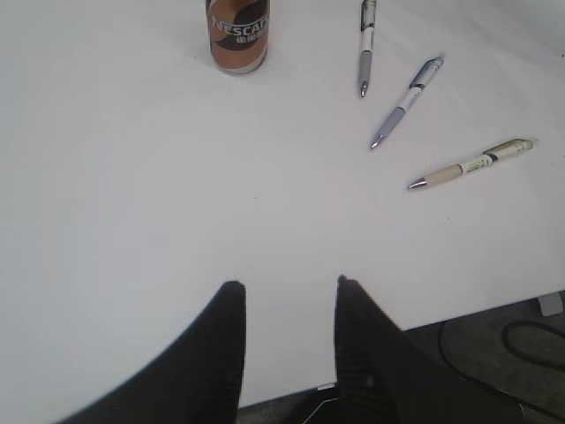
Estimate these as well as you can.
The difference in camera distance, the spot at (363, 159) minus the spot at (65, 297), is 2.8 inches.
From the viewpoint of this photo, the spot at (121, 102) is 16.7 inches away.
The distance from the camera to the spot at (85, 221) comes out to 14.8 inches.
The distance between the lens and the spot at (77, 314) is 13.6 inches.
